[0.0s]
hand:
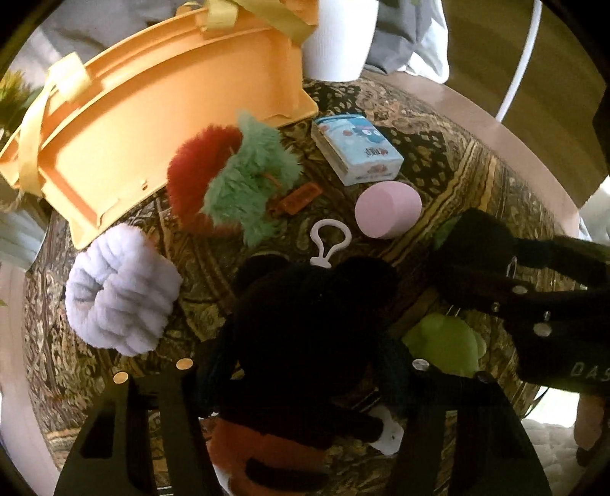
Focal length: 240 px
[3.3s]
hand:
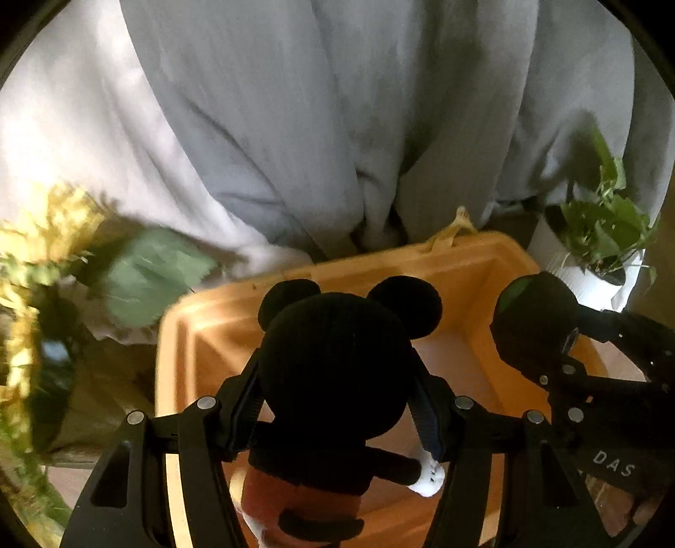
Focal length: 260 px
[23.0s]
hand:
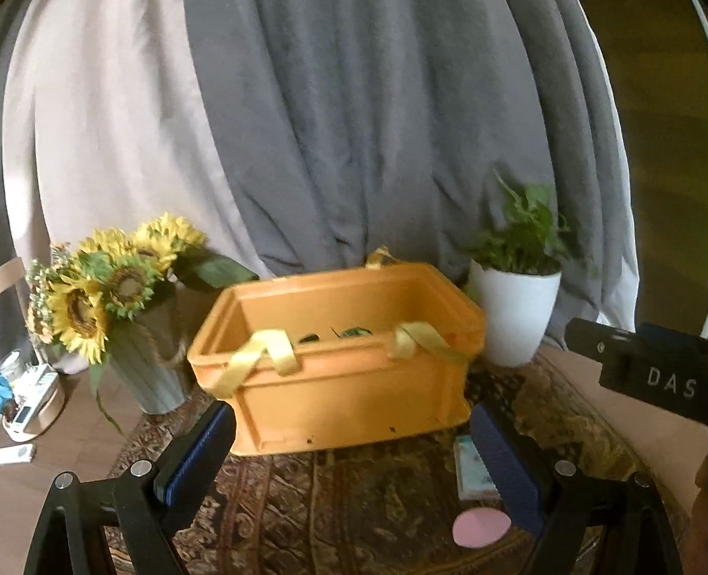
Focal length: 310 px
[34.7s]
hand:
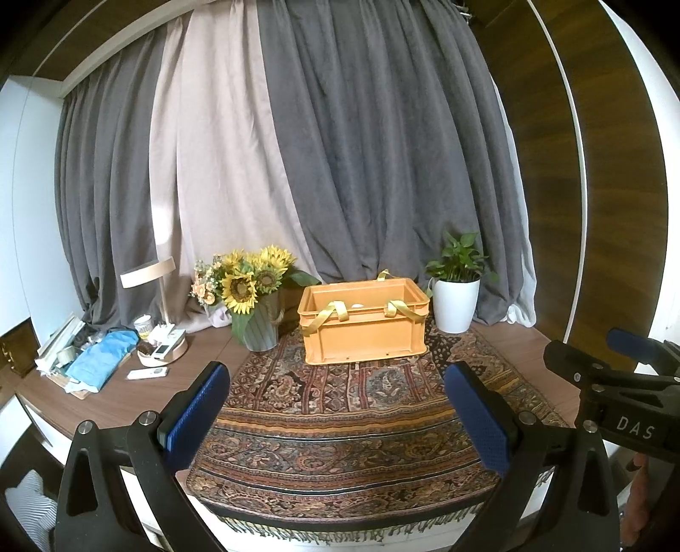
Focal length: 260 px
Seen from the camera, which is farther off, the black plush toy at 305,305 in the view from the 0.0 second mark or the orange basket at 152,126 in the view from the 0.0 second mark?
orange basket
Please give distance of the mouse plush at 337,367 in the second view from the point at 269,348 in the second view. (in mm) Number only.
24
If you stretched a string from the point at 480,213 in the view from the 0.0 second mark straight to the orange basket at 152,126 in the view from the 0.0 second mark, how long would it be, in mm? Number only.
236
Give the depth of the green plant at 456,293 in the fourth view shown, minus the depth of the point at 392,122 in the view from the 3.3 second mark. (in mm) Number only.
446
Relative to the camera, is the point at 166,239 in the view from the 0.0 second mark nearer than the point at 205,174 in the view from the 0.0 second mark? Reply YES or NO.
NO
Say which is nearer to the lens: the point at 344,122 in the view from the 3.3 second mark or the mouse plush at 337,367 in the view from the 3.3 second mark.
mouse plush at 337,367 in the view from the 3.3 second mark
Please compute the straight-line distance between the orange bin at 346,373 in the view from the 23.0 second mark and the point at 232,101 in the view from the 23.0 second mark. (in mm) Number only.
417
